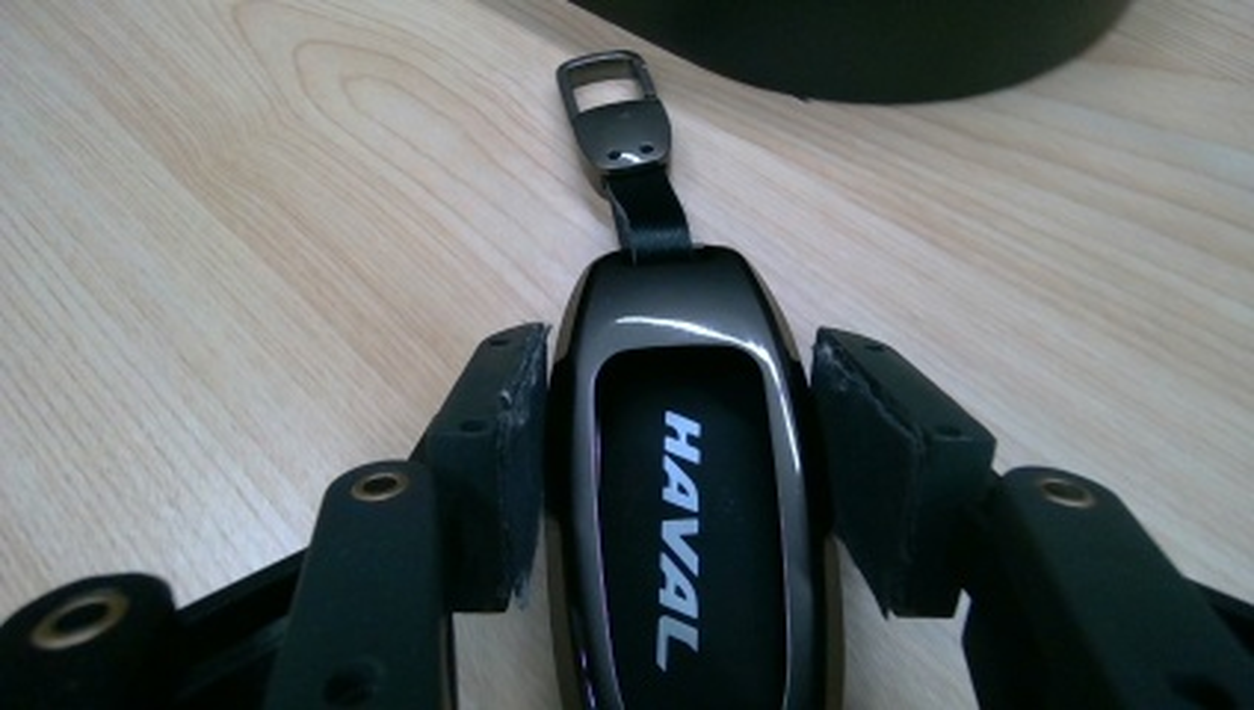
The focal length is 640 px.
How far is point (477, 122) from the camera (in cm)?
15.1
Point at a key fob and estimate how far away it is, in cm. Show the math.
Position in the image: (684, 525)
Edge pixels: (549, 491), (817, 471)
Span in pixels = sqrt((817 - 549)^2 + (491 - 471)^2) = 269 px
True span: about 3.6 cm
Distance from the camera = focal length * true span / span in pixels = 640 * 3.6 / 269 = 8.6 cm
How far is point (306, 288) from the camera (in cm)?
13.1
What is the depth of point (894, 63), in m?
0.137
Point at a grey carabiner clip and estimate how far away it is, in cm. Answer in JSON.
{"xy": [625, 125], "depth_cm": 12.9}
